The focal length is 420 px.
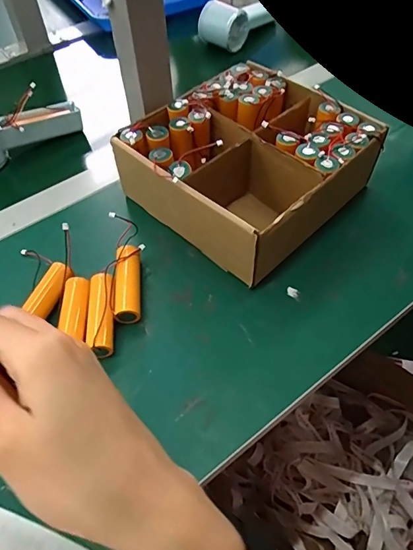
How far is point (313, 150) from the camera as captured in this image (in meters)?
0.374

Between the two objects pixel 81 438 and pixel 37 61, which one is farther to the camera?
pixel 37 61

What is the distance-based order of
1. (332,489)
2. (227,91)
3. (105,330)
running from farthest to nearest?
1. (332,489)
2. (227,91)
3. (105,330)

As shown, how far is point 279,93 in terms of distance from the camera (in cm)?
43.4

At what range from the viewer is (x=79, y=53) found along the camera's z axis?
27.43 inches

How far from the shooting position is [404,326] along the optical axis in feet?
4.075

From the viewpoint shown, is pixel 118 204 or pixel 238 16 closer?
pixel 118 204

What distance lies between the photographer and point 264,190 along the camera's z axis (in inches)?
16.19

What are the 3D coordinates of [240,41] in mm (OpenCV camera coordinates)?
(52, -357, 638)

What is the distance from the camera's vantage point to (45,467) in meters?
0.149

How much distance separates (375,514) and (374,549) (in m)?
0.047

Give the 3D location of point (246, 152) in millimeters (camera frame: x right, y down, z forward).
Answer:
(38, -116, 393)

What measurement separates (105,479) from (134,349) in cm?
19.3

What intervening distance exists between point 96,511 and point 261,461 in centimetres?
65.7

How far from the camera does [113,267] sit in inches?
14.48

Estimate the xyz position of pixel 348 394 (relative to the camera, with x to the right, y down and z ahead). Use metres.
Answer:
(0.288, 0.243, 0.845)

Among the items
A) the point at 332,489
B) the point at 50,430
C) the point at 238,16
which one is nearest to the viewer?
the point at 50,430

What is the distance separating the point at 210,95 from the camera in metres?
0.431

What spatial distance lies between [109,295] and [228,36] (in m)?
0.459

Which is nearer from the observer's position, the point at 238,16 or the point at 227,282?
the point at 227,282

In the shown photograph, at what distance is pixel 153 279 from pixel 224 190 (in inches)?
4.49

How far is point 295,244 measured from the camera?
0.395 metres
